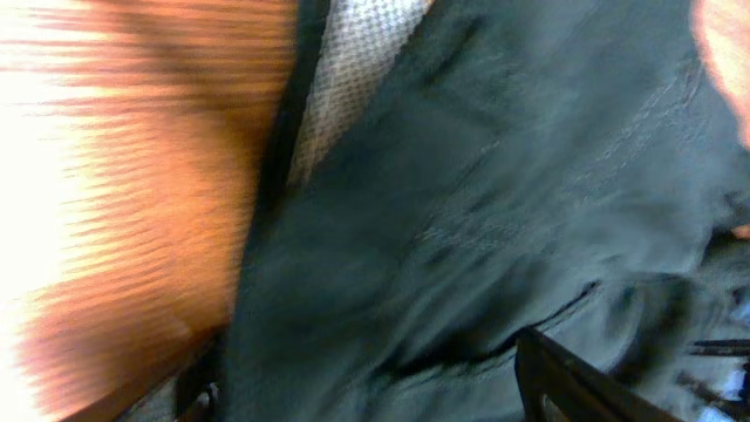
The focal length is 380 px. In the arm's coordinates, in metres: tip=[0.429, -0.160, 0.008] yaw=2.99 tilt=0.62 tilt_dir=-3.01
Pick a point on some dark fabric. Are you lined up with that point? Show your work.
Dark fabric: pixel (530, 186)
Going straight down, the gripper lands at: (333, 310)
Offset right in the picture ≈ 0.091 m
Offset up in the picture ≈ 0.026 m
Picture right, in the arm's axes = (cos(yaw), sin(yaw)) = (cos(2.99), sin(2.99)) = (-0.989, 0.151)
Picture up, in the arm's axes = (-sin(yaw), cos(yaw)) = (-0.151, -0.989)
Move = offset right × picture right + offset up × picture up = 0.091 × (-0.989, 0.151) + 0.026 × (-0.151, -0.989) = (-0.094, -0.012) m
New position = tip + move = (0.429, -0.160) + (-0.094, -0.012) = (0.335, -0.172) m
Distance to move = √((-0.094)² + (-0.012)²) = 0.095 m
Lined up (within 0.02 m)? 0.095 ≥ 0.02, so no
